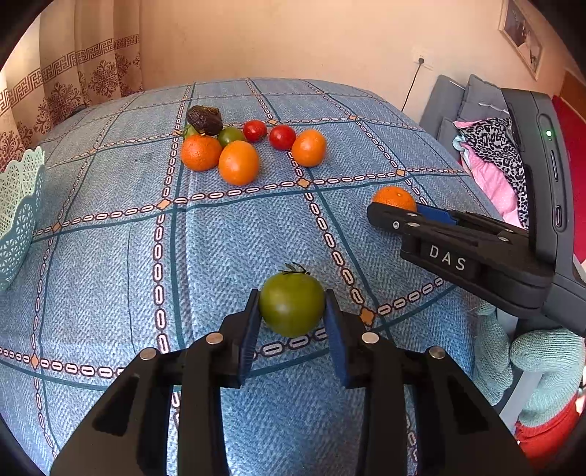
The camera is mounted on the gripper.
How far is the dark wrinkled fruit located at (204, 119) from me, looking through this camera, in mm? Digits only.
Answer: 179
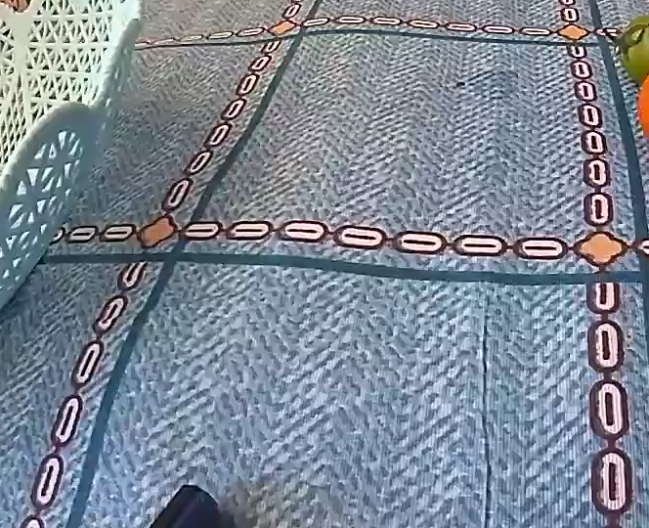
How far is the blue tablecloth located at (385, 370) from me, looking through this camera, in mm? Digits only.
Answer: 132
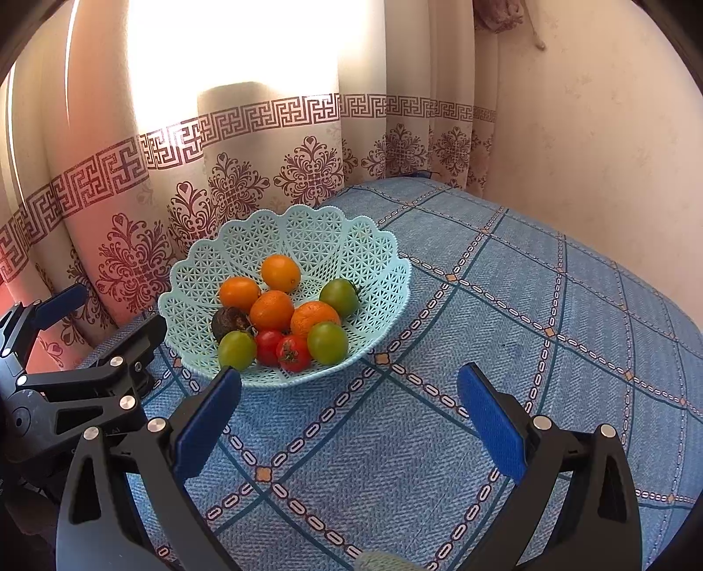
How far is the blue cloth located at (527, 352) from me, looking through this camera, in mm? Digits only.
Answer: 209
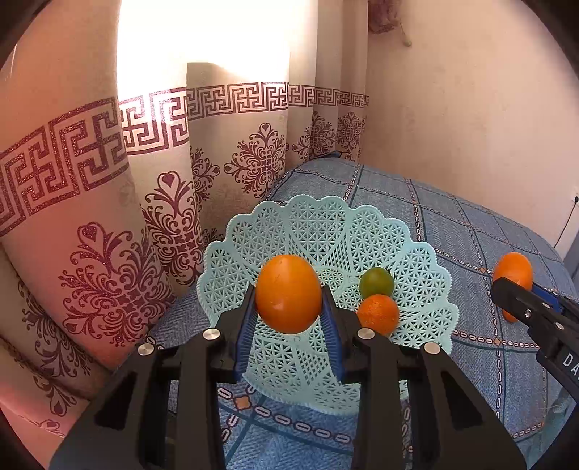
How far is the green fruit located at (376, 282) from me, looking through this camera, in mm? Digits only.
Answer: 191
